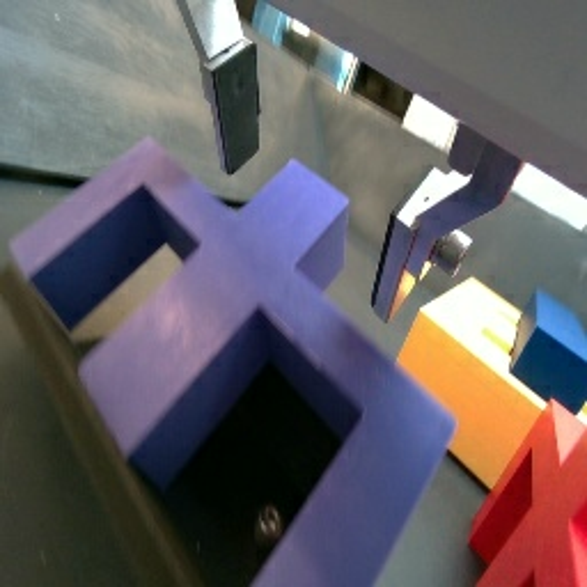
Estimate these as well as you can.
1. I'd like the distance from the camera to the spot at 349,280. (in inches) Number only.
16.2
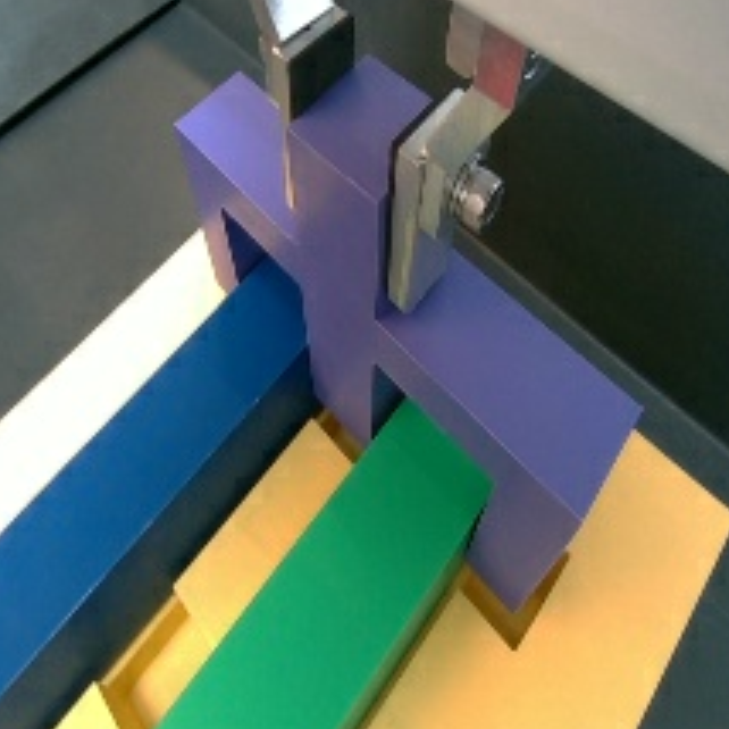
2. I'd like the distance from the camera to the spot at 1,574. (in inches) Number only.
6.4
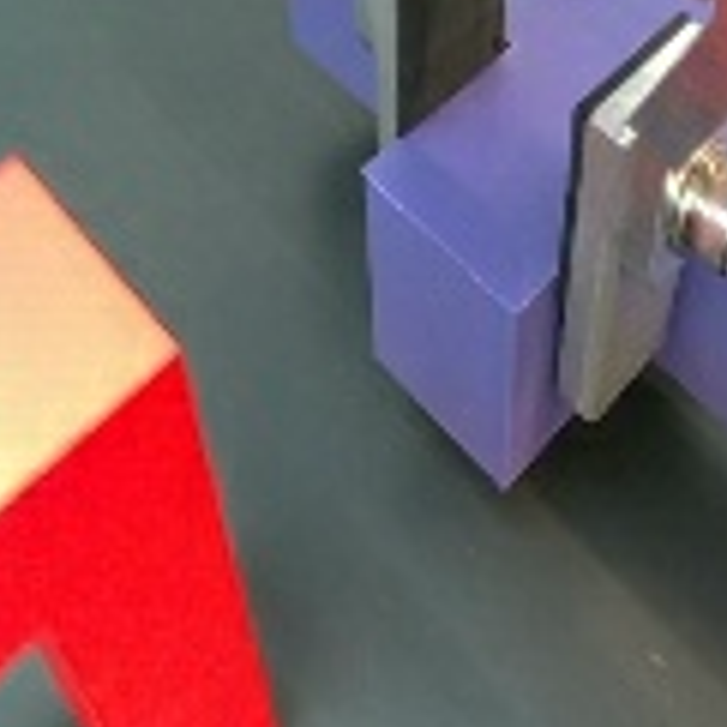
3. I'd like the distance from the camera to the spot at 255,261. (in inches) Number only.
7.7
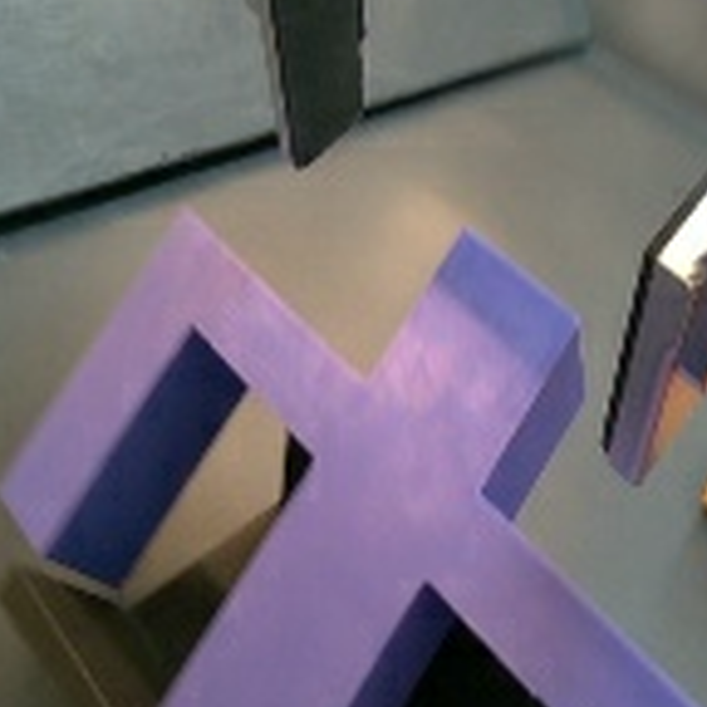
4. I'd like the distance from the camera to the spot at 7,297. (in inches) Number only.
11.1
